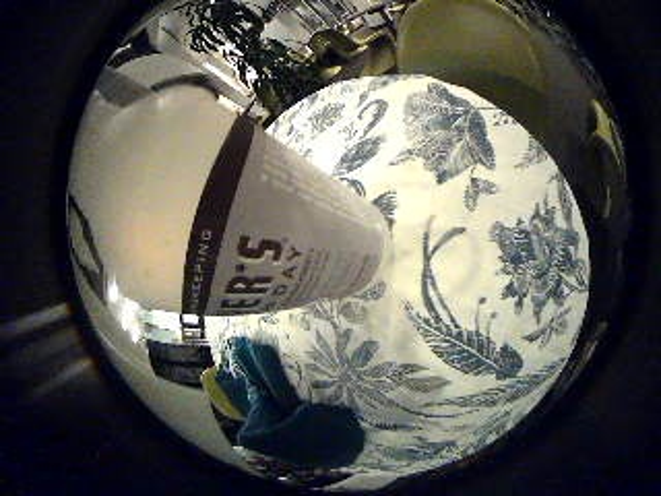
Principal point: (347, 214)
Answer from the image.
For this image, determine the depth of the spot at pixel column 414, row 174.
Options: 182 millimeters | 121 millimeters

121 millimeters

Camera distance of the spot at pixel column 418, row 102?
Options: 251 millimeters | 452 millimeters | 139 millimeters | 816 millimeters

139 millimeters

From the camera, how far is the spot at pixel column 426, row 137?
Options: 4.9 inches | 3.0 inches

4.9 inches

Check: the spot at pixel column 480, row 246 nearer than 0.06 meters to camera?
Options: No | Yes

No

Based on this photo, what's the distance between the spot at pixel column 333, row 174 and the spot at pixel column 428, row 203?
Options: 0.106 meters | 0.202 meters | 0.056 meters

0.106 meters

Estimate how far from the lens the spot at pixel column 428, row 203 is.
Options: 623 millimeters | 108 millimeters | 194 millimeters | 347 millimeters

108 millimeters

